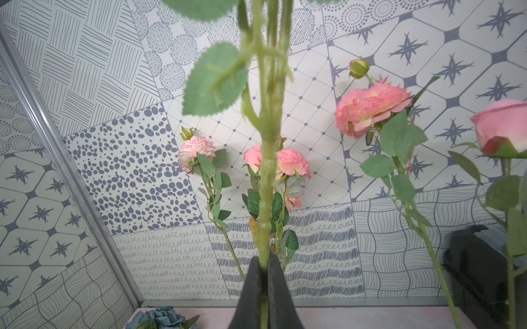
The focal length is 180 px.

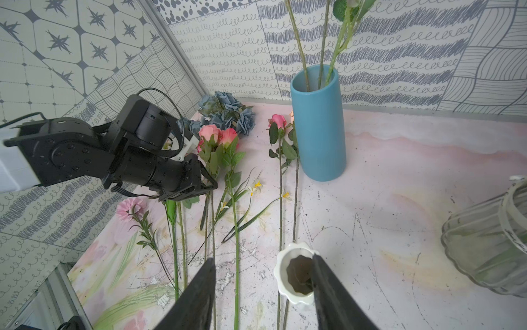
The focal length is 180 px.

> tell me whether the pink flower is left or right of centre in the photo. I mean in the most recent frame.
Left.
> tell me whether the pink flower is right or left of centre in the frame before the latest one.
Right.
